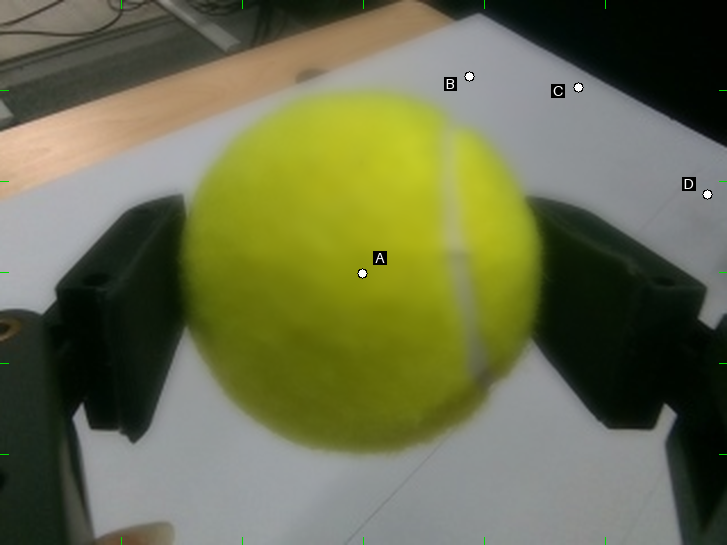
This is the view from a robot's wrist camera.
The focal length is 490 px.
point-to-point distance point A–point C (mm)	573
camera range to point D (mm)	464
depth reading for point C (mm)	548
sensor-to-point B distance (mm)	522
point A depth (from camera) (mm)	61
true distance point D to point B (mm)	245
